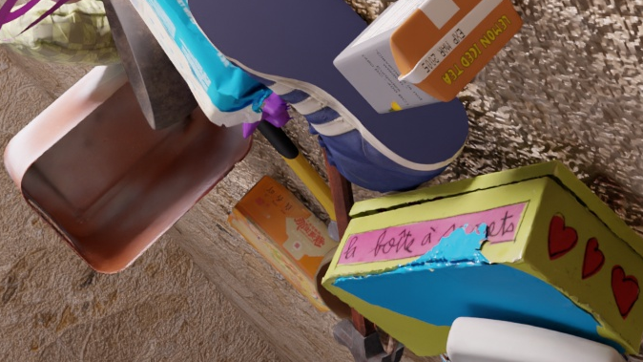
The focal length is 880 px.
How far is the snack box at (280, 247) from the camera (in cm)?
121.9
